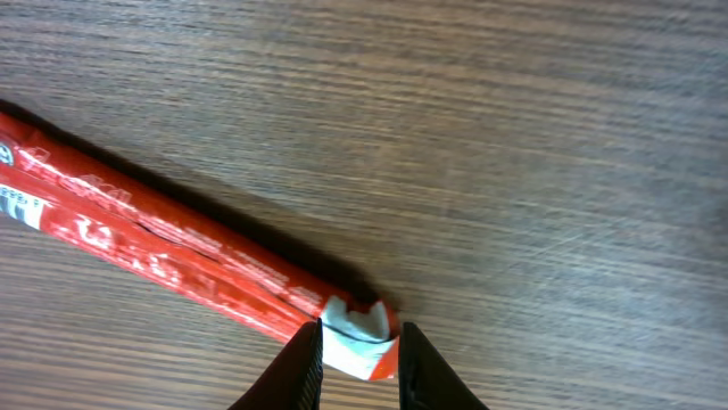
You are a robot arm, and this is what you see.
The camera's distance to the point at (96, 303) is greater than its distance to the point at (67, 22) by 4.6 cm.
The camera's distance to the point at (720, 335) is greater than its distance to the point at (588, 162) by 2.1 cm.
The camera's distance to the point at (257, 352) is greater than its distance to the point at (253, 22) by 5.4 cm.
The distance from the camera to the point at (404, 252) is 11.0 cm.
